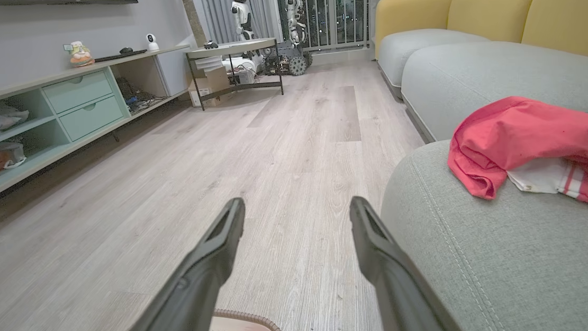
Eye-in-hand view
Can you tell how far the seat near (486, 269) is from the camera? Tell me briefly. About 26.3 cm.
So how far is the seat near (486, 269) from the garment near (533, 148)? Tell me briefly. About 15.5 cm, straight-line.
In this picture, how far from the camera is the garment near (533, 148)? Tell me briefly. Somewhere near 30.0 cm.
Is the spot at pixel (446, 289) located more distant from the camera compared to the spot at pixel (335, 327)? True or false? False
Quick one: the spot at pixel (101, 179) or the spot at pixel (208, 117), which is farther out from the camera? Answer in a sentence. The spot at pixel (208, 117) is farther.
